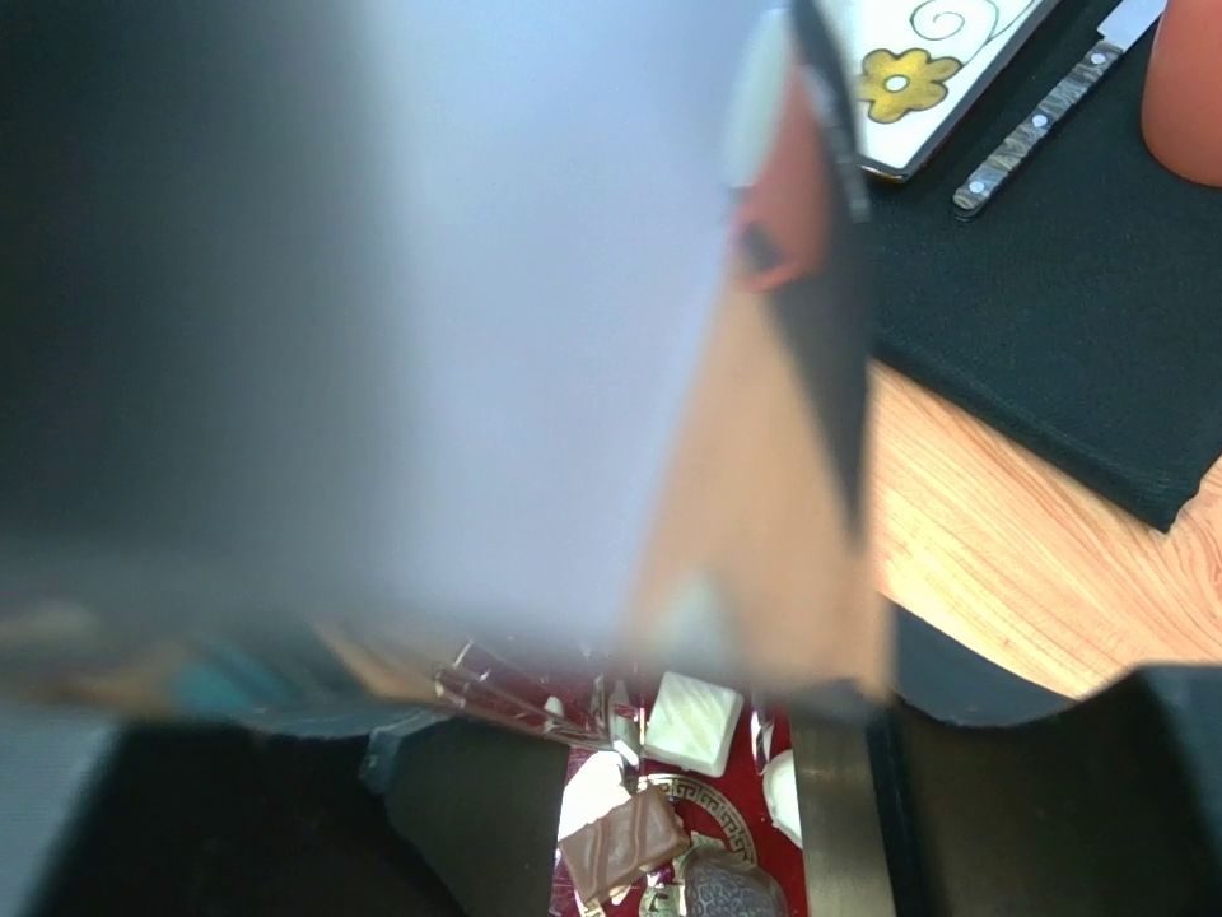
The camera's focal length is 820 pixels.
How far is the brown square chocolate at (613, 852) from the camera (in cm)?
22.9
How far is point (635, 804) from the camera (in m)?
0.241
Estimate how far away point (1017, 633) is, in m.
0.266
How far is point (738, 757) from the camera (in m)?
0.255
